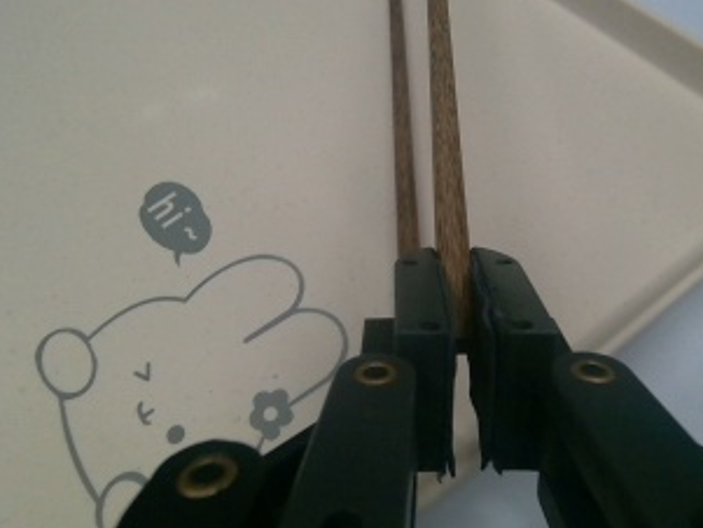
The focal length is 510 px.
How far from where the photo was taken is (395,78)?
18.9cm

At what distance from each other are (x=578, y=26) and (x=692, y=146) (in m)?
0.071

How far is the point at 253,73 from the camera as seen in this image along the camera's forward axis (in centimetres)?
20.0

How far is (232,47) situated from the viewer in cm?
20.9

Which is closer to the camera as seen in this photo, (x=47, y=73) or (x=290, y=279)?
(x=290, y=279)

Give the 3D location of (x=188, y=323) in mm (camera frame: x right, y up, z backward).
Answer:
(-45, -17, -148)

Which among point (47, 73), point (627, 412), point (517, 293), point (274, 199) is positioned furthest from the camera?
point (47, 73)

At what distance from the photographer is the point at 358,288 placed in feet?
0.483

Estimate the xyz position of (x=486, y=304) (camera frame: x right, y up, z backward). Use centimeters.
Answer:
(2.3, -0.7, -8.3)

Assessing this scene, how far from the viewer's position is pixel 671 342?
0.129 meters

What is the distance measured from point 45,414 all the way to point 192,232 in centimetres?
6.2

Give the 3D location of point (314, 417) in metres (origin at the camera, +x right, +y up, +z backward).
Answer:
(-0.009, -0.039, -0.130)

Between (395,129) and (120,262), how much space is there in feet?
0.321

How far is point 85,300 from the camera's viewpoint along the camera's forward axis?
156 millimetres

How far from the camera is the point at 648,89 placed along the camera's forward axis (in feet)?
0.568

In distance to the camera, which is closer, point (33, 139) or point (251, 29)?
point (33, 139)

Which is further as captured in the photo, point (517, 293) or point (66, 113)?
point (66, 113)

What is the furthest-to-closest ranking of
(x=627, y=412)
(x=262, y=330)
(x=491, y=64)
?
1. (x=491, y=64)
2. (x=262, y=330)
3. (x=627, y=412)

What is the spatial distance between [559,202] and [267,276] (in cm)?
9.3

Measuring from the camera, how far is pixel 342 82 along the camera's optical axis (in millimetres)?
192

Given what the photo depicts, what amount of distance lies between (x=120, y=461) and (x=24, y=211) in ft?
0.306

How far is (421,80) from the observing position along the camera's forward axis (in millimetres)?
188

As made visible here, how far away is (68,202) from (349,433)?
154mm
